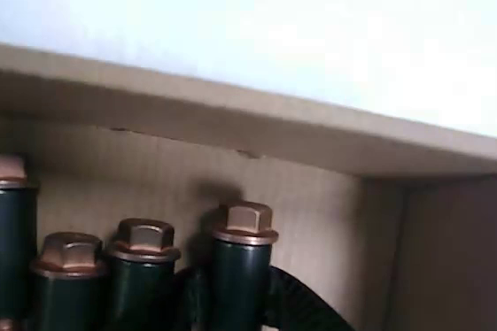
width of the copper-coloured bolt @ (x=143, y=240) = 12 millimeters
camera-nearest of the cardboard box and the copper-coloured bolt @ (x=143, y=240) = The copper-coloured bolt
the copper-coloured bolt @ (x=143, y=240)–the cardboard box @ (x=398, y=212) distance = 83 millimeters
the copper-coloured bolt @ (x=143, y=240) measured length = 18 millimeters
